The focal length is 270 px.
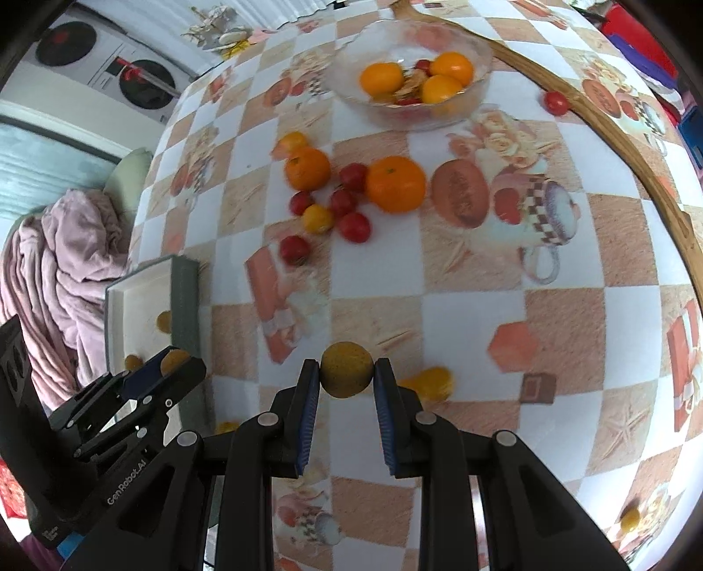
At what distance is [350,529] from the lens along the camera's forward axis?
0.526ft

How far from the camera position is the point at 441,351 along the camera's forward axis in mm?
154

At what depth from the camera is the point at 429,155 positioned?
0.550 feet

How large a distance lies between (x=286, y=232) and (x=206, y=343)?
132mm

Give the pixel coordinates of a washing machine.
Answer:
[145,83]

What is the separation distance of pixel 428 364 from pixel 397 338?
2.5 cm

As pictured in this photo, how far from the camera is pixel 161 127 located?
0.945 m

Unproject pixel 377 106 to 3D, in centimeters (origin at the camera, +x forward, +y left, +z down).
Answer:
(13.6, -2.0, -12.0)

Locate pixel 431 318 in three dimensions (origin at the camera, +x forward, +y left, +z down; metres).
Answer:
(0.159, -0.053, 0.011)

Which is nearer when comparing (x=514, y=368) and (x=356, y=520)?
(x=514, y=368)

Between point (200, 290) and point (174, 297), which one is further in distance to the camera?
point (200, 290)

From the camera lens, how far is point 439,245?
0.527 feet

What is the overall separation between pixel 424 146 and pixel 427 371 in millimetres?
156

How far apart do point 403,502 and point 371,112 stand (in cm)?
26.7

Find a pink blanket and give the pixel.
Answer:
(66, 254)

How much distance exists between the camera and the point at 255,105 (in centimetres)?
25.4

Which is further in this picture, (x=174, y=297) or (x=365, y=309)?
(x=174, y=297)

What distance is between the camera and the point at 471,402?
0.143m

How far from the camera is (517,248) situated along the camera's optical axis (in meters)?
0.140
